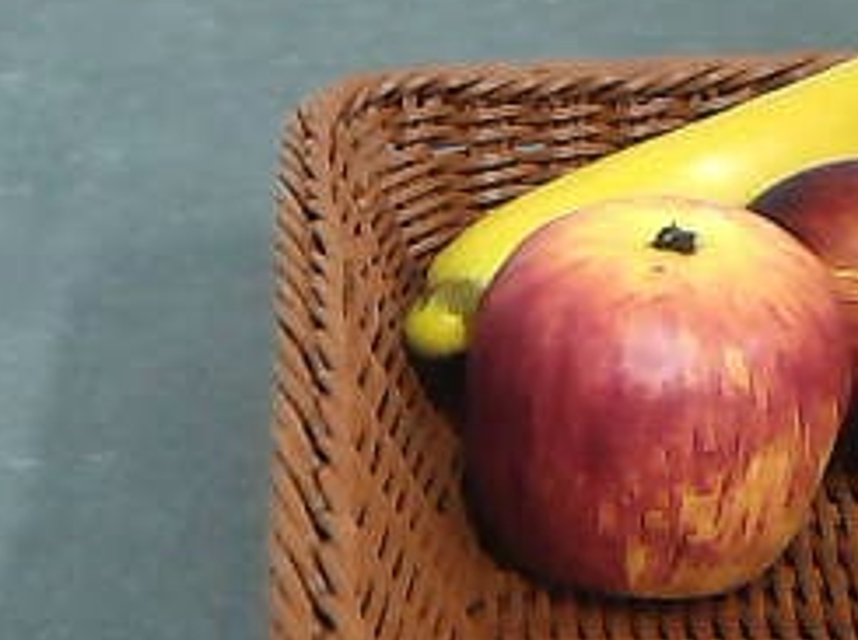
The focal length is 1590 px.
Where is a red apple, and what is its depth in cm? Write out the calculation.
Location: (656, 368)
Endpoints: (658, 197), (658, 596)
Size in pixels = 596 − 197 = 399 px
Physical size ≈ 7.4 cm
Distance from the camera = focal length × physical size ÷ size in pixels = 1590 × 7.4 ÷ 399 = 29.5 cm
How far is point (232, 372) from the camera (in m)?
0.398
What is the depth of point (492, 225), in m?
0.356
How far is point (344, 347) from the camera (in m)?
0.289
